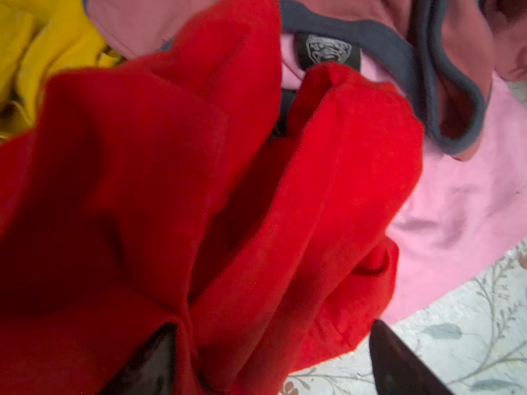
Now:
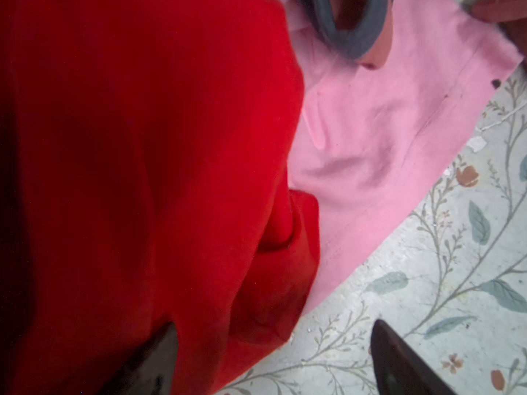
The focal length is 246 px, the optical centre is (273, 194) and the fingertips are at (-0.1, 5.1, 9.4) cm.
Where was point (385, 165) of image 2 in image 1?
[457, 234]
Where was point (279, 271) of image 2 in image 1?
[364, 293]
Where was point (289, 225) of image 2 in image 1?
[381, 259]
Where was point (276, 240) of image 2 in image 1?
[369, 267]
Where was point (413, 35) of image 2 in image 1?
[495, 139]
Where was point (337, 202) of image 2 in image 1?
[413, 253]
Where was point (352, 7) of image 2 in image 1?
[455, 117]
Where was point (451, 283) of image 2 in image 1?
[502, 348]
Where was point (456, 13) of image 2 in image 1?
out of view
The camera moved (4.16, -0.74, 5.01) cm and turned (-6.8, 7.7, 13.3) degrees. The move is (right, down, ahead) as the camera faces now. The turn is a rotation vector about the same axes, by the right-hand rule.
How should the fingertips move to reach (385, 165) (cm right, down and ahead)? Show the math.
In image 1: (457, 234)
Lens distortion: small
Corrected for the turn = (457, 234) rotated by (6.8, -7.7, -13.3) degrees = (410, 167)
Parallax in x = 410 − 385 = 25 px
Pixels from centre = 410 − 273 = 137 px
Depth = (focal length × move right − pixels from centre × move ahead) / parallax = (246 × 4.16 − 137 × 5.01) / 25 = (1023.36 − 686.37) / 25 = 336.99 / 25 = 13.5 cm
Right of the camera = (x − centre x) × depth / focal length = (385 − 273) × 13.5 / 246 = 6.1 cm
Down from the camera = (y − centre y) × depth / focal length = (165 − 194) × 13.5 / 246 = -1.6 cm
Offset = (right, down, depth) − fingertips = (6.1, -1.6, 13.5) − (-0.1, 5.1, 9.4) = (6.2, -6.7, 4.1) cm
Between the fingers? no
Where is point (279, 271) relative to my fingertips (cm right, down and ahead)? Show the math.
In image 1: (364, 293)
Lens distortion: small
Corrected for the turn = (364, 293) rotated by (6.8, -7.7, -13.3) degrees = (341, 239)
Parallax in x = 341 − 279 = 62 px
Pixels from centre = 341 − 273 = 68 px
Depth = (focal length × move right − pixels from centre × move ahead) / parallax = (246 × 4.16 − 68 × 5.01) / 62 = (1023.36 − 340.68) / 62 = 682.68 / 62 = 11.0 cm
Right of the camera ≈ 0.3 cm
Down from the camera ≈ 3.2 cm
Offset = (right, down, depth) − fingertips = (0.3, 3.2, 11.0) − (-0.1, 5.1, 9.4) = (0.4, -1.9, 1.6) cm
Between the fingers? no
